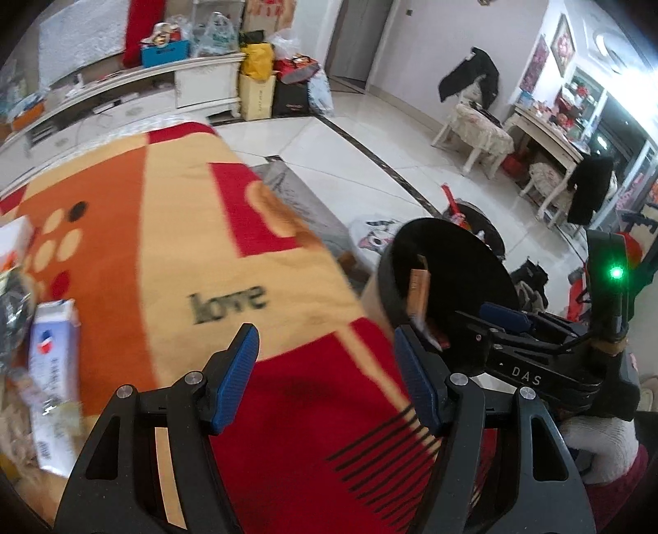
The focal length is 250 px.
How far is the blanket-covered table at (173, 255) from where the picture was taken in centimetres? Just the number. 17.7
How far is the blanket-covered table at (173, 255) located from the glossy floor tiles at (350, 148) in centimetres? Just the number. 149.6
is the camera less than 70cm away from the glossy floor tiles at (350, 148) no
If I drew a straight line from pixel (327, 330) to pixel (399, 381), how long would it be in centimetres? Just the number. 6.5
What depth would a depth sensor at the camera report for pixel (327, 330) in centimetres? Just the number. 17.5
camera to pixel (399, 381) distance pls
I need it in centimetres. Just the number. 16.2
